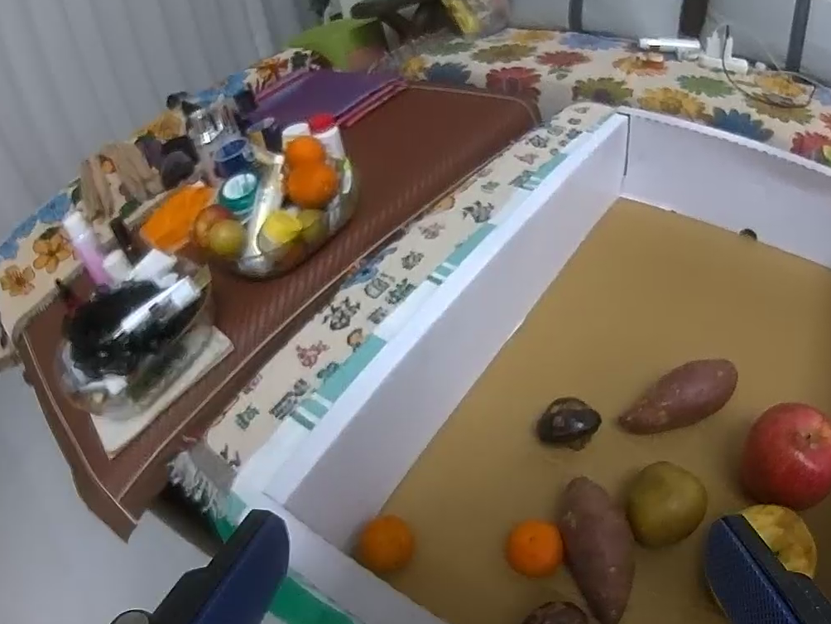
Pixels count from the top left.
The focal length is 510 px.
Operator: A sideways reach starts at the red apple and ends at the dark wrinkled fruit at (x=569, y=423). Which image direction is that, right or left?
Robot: Left.
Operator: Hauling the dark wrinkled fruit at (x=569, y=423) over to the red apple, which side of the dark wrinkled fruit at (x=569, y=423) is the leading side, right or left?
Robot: Right.
